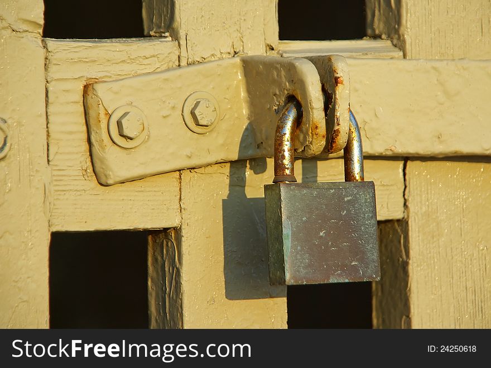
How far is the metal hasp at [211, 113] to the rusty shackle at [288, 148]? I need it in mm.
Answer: Approx. 46 millimeters
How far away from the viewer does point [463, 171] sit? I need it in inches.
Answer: Approx. 21.2 inches
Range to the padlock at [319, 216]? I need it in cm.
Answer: Approx. 45.6 centimeters
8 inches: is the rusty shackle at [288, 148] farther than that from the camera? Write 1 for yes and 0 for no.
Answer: 1
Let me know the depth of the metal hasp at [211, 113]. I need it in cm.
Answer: Approx. 48.5 centimeters
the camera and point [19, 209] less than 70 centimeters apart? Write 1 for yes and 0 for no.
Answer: 1
